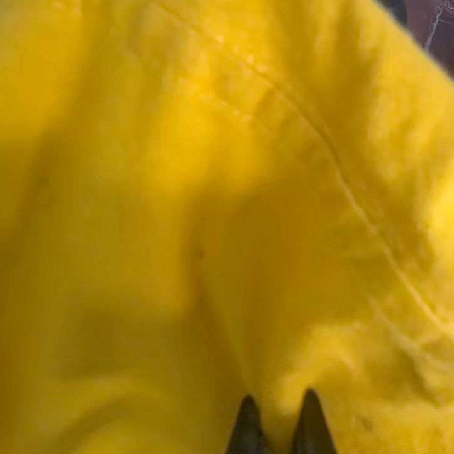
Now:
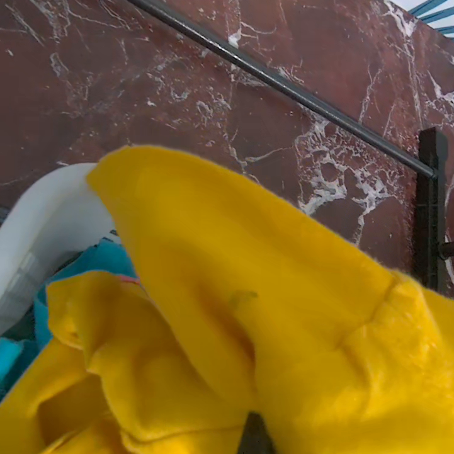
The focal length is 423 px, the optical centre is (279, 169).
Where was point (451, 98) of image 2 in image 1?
out of view
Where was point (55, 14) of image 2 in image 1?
out of view
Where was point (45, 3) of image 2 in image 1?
out of view
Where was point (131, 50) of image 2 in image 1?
out of view
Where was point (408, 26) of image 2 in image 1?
out of view
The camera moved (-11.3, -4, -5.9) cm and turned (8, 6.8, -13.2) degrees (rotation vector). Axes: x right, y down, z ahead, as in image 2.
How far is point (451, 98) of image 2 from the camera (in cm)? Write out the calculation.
In image 1: out of view, so can't triangulate
Estimated depth: about 63.8 cm
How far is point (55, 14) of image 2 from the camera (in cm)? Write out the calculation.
In image 1: out of view, so can't triangulate
Estimated depth: about 31.6 cm
